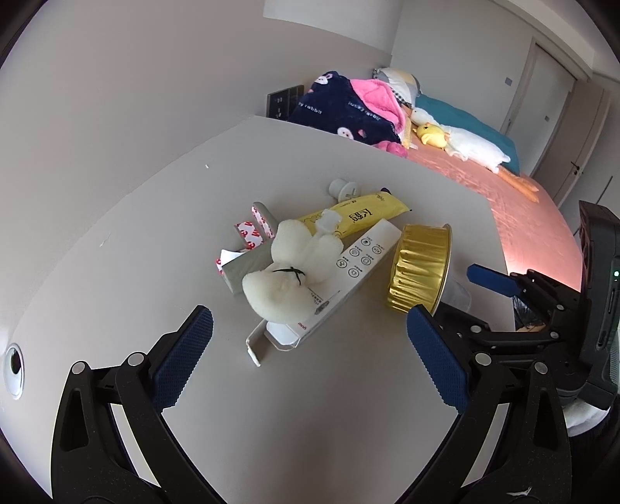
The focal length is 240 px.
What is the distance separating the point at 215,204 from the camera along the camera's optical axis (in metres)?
0.24

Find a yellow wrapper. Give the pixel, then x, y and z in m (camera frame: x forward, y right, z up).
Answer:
[360, 213], at (0.230, 0.049, 0.033)

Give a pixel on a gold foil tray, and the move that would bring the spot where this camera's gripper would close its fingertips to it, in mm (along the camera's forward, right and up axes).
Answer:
(421, 267), offset (16, 73, 21)

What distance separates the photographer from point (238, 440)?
11.0 centimetres

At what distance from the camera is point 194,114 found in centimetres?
28.7

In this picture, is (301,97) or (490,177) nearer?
(301,97)

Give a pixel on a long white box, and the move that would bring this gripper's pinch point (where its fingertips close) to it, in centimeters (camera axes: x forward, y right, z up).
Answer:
(341, 279), offset (4.0, 2.2, 1.2)

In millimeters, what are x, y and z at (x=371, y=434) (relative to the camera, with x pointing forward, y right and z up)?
(122, 41, -128)

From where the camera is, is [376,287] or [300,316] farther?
[376,287]

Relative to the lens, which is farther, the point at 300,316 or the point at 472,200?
the point at 472,200

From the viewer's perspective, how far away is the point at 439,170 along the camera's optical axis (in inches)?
40.26

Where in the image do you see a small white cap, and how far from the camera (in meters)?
[344, 189], 0.248 meters

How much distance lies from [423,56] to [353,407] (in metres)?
3.03

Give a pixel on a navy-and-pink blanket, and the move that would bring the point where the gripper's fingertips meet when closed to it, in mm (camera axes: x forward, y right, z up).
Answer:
(349, 108), offset (352, 88, 354)

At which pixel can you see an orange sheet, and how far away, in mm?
[484, 182], 1080 mm

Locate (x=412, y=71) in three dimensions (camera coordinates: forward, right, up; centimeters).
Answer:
(198.0, 114.3, 198.7)

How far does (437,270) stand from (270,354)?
0.13 m

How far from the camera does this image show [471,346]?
0.354ft

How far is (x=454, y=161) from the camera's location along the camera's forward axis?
3.784 ft

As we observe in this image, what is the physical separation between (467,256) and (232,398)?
0.28 metres

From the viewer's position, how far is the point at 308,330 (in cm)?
14.4

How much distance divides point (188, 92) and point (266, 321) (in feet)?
1.05

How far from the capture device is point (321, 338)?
0.17m
